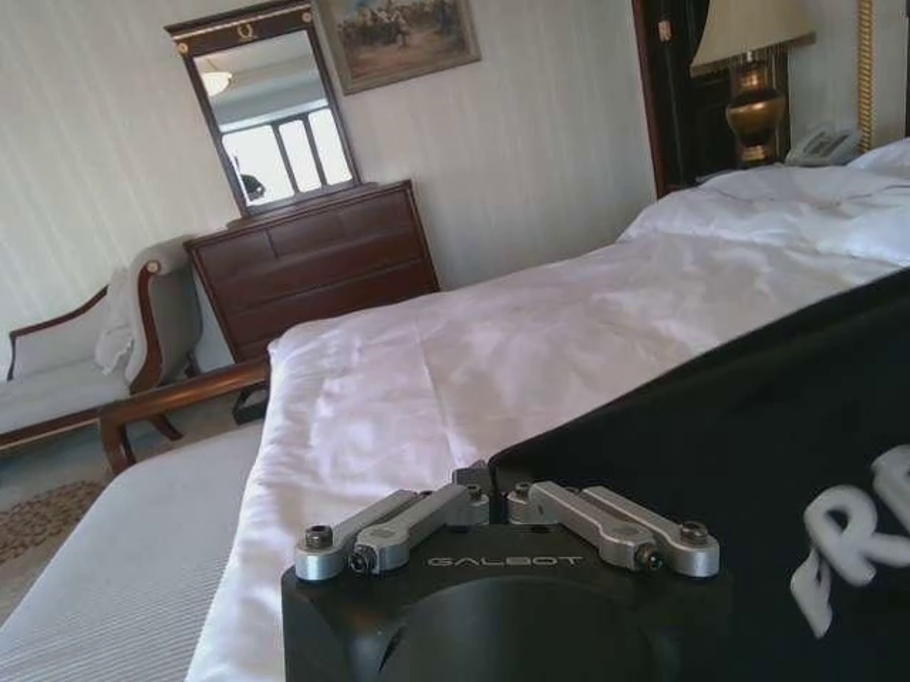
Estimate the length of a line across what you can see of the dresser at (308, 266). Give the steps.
Actual size ≈ 112.2 cm
Edges: (213, 302), (422, 224)
Apparent size = √((422 - 213)² + (302 - 224)²) = 223 px
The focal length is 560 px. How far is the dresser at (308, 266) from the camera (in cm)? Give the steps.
Depth = focal length × actual size / apparent size = 560 × 112.2 / 223 = 281.8 cm
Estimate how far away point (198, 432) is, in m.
2.691
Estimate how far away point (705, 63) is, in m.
2.149
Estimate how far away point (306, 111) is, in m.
3.032
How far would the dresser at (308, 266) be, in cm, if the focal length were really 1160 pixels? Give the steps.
Depth = focal length × actual size / apparent size = 1160 × 112.2 / 223 = 583.6 cm
